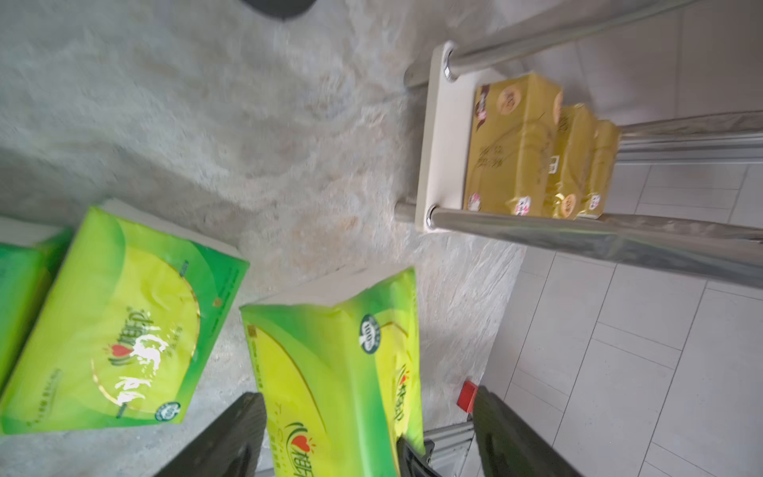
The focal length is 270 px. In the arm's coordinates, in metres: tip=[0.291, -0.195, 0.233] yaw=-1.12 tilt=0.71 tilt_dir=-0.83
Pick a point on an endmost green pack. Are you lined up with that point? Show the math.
Endmost green pack: at (136, 307)
Spot straight below the gripper: (245, 274)
Gap right in the picture ≈ -0.067 m
Gap up in the picture ≈ -0.004 m
Picture right, in the arm's axes = (cos(yaw), sin(yaw)) = (cos(-1.12), sin(-1.12)) = (0.436, -0.900)
Picture up, in the arm's axes = (-sin(yaw), cos(yaw)) = (0.900, 0.436)
Move = gap right × picture right + gap up × picture up = -0.067 × (0.436, -0.900) + (-0.004) × (0.900, 0.436) = (-0.033, 0.059) m
Goal = tip + move = (0.291, -0.195) + (-0.033, 0.059) = (0.258, -0.136) m
Length of the move = √((-0.033)² + 0.059²) = 0.068 m
Lined up (within 0.02 m)? 0.068 ≥ 0.02, so no
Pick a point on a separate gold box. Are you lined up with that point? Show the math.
Separate gold box: at (518, 105)
Spot straight below the gripper: (245, 274)
Gap right in the picture ≈ 0.283 m
Gap up in the picture ≈ 0.137 m
Picture right, in the arm's axes = (cos(yaw), sin(yaw)) = (cos(-1.12), sin(-1.12)) = (0.436, -0.900)
Picture up, in the arm's axes = (-sin(yaw), cos(yaw)) = (0.900, 0.436)
Move = gap right × picture right + gap up × picture up = 0.283 × (0.436, -0.900) + 0.137 × (0.900, 0.436) = (0.247, -0.195) m
Goal = tip + move = (0.291, -0.195) + (0.247, -0.195) = (0.538, -0.390) m
Length of the move = √(0.247² + (-0.195)²) = 0.315 m
Lined up (within 0.02 m)? 0.315 ≥ 0.02, so no
